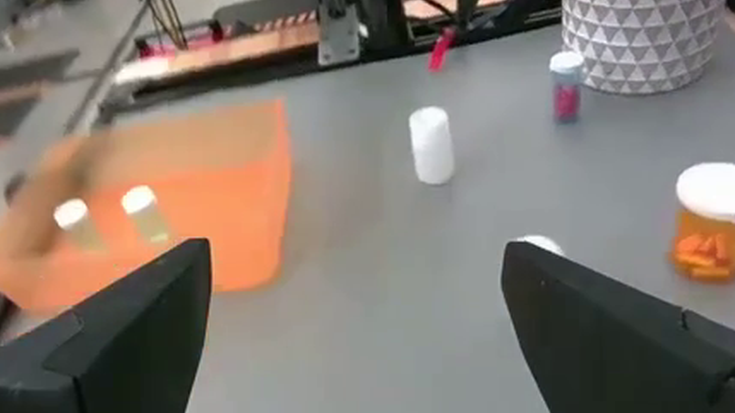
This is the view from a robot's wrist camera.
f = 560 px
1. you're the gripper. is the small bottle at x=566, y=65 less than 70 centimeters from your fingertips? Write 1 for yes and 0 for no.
1
